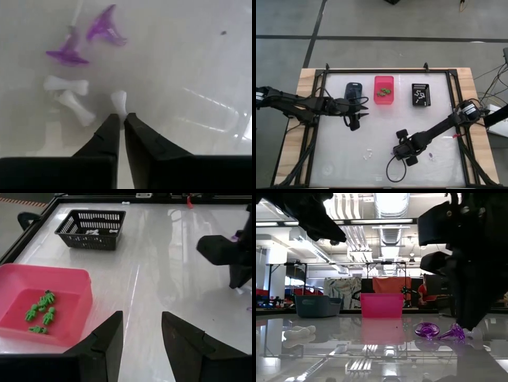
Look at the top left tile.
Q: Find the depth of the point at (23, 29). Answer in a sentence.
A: In this image, the depth of the point at (23, 29) is roughly 3.4 inches.
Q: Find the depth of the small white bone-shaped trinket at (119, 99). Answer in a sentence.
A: In this image, the depth of the small white bone-shaped trinket at (119, 99) is roughly 4.1 inches.
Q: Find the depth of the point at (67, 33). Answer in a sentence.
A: In this image, the depth of the point at (67, 33) is roughly 3.7 inches.
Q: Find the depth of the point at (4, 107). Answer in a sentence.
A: In this image, the depth of the point at (4, 107) is roughly 3.5 inches.
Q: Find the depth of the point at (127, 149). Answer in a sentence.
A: In this image, the depth of the point at (127, 149) is roughly 3.8 inches.
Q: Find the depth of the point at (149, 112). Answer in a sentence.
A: In this image, the depth of the point at (149, 112) is roughly 4.4 inches.
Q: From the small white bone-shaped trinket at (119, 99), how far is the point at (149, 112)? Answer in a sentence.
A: The segment joining the small white bone-shaped trinket at (119, 99) and the point at (149, 112) has a length of 0.9 inches.
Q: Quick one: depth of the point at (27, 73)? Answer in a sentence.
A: The z-distance from the camera to the point at (27, 73) is 3.6 inches.
